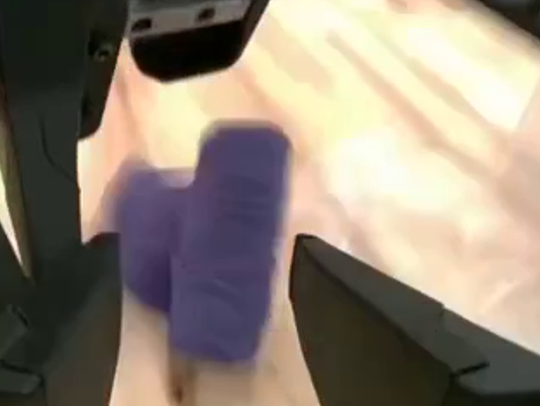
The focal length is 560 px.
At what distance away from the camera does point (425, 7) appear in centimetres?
60.1

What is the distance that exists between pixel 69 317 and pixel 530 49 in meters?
0.579

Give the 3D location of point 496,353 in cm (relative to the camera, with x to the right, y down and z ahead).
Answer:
(2.4, 1.7, 7.0)

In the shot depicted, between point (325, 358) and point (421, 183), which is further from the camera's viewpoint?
point (421, 183)

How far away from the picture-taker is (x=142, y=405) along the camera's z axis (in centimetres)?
24.8

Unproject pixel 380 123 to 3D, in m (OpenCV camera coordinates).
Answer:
(0.079, -0.060, 0.437)

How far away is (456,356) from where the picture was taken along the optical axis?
6.8 cm

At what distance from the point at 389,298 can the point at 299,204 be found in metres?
0.277

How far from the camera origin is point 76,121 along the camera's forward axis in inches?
4.25

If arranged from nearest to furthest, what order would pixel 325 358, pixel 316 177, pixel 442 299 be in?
pixel 325 358 < pixel 442 299 < pixel 316 177

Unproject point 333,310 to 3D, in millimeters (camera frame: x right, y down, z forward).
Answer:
(9, 16, 91)

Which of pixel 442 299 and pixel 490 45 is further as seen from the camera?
pixel 490 45

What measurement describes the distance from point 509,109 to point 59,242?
44.1 cm

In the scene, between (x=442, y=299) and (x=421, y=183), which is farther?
(x=421, y=183)

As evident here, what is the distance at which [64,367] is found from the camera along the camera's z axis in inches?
2.41

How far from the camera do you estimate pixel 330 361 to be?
0.306 ft

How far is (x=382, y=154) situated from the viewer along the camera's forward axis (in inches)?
16.10

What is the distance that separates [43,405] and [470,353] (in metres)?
0.047

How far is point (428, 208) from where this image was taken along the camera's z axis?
37.6cm

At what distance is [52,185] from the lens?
103mm

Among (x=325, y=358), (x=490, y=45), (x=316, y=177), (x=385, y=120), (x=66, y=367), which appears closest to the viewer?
(x=66, y=367)

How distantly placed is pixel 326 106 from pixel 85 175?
0.645ft
